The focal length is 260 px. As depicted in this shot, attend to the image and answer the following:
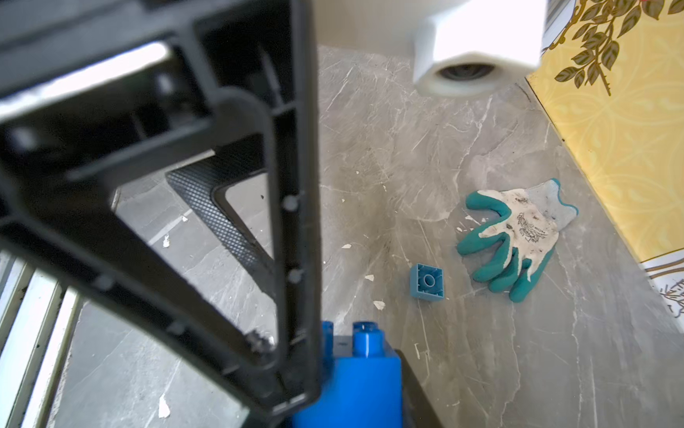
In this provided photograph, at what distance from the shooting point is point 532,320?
12.95 inches

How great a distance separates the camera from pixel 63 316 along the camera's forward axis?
0.756ft

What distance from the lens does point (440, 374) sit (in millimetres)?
277

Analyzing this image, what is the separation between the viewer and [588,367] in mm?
317

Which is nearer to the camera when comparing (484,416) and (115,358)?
(115,358)

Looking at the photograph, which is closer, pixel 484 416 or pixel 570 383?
pixel 484 416

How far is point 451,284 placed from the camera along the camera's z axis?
12.91 inches

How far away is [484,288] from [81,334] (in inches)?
16.61

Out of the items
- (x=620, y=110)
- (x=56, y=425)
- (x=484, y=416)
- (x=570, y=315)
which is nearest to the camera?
(x=56, y=425)

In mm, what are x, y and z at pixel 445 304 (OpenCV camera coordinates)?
(122, 99, 315)

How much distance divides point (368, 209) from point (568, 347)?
0.286m

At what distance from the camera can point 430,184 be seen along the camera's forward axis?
1.305 feet

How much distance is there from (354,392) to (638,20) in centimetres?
67.0

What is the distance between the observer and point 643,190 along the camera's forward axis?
424 millimetres

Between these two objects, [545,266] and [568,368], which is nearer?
[568,368]

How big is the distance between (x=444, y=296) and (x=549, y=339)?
13.6 centimetres

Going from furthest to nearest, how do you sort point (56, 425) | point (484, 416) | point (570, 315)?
point (570, 315) → point (484, 416) → point (56, 425)

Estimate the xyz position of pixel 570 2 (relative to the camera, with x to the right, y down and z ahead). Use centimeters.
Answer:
(43.7, -38.0, 51.4)

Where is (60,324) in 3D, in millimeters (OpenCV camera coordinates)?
(-247, 90, 227)

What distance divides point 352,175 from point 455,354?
0.777 ft

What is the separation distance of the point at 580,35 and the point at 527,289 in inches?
19.21

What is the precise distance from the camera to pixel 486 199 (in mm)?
378

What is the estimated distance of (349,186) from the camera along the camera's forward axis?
1.195ft
